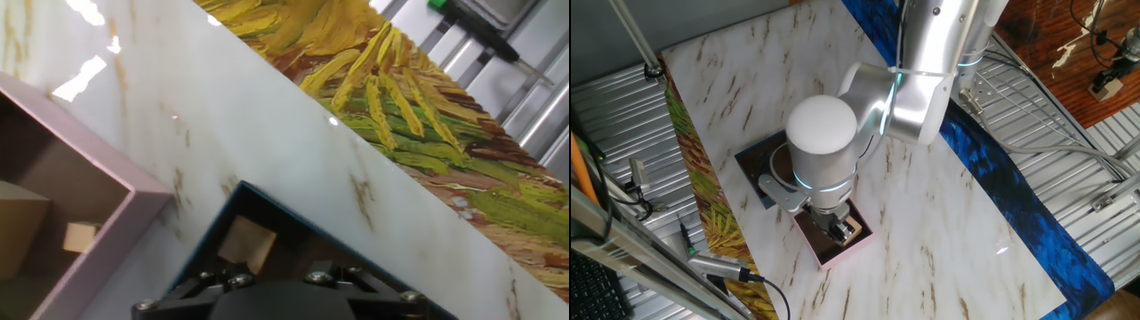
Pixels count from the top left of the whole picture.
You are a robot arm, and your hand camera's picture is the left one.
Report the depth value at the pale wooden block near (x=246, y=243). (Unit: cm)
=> Roughly 29.0cm from the viewpoint.
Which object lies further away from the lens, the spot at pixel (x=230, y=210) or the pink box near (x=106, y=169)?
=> I'd go with the spot at pixel (x=230, y=210).
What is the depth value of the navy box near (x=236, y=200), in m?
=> Close to 0.290m.
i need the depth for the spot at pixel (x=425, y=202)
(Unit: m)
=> Depth: 0.301m.
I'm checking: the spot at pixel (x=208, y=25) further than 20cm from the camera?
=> yes
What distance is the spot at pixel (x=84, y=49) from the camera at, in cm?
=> Estimated at 31.9cm.
